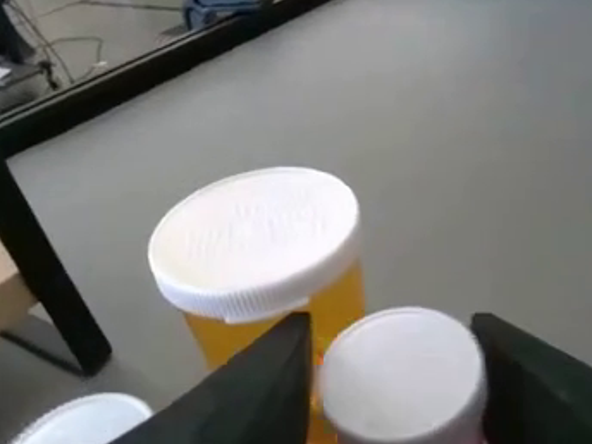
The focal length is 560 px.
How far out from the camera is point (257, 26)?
1.520ft

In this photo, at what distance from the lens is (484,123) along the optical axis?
27.6cm

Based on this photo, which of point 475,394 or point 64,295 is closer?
point 475,394

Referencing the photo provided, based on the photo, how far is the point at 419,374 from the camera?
0.081 m

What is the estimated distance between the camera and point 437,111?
29.6 cm

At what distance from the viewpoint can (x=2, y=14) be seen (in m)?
3.085

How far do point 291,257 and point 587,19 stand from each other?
1.177 feet

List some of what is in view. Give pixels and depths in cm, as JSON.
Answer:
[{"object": "small pink bottle", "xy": [401, 388], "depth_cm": 8.0}]

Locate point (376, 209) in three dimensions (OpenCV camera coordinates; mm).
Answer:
(34, -5, 232)

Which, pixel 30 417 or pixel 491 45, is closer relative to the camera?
pixel 30 417

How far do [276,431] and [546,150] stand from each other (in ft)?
0.704

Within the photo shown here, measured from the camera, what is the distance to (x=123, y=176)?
0.299 meters

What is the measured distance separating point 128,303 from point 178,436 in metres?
0.158

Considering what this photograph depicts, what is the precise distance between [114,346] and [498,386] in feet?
0.475

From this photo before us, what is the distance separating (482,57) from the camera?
34.5cm

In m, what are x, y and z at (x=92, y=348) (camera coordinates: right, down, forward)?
(-0.063, 0.040, 0.178)

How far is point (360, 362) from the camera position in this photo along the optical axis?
86mm

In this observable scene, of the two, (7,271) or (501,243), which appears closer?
(7,271)
